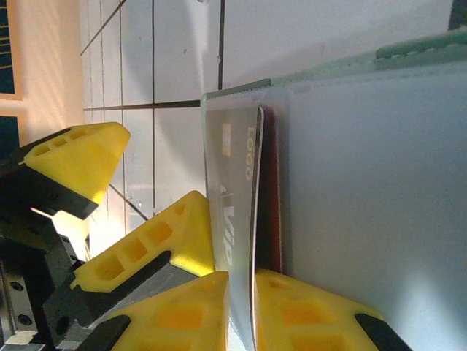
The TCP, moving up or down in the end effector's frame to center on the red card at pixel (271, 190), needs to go 1 in up.
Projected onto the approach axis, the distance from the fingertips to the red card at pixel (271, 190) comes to 1 in.
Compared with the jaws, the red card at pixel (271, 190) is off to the right.
